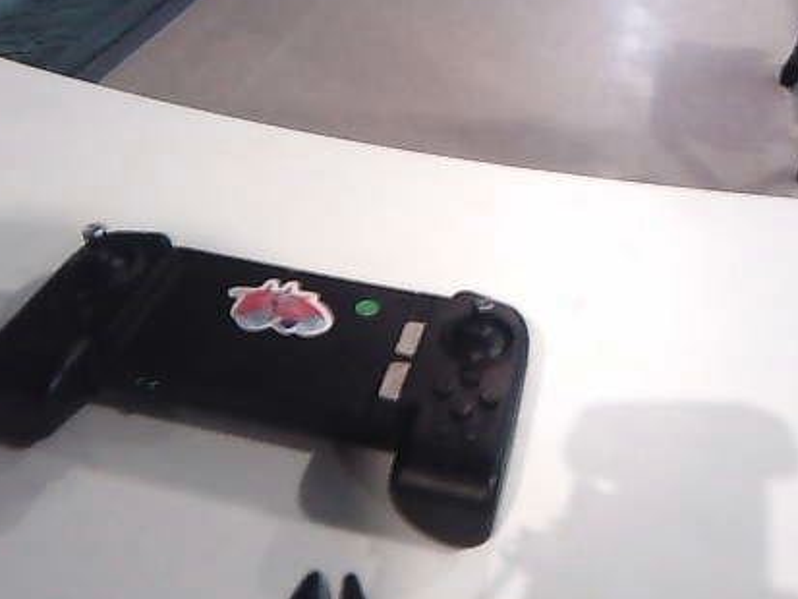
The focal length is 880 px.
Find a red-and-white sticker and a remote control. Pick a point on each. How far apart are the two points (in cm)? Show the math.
Red-and-white sticker: pixel (279, 306), depth ~ 39.1 cm
Remote control: pixel (412, 373), depth ~ 35.0 cm
Difference across the image ~ 6.4 cm
Depth difference = 39.1 - 35.0 = 4.1 cm
Straight-line distance = sqrt(difference across the image**2 + depth difference**2) = sqrt(6.4**2 + 4.1**2) = 7.6 cm
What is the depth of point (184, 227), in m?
0.472
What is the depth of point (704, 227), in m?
0.483
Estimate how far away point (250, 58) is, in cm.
207.5
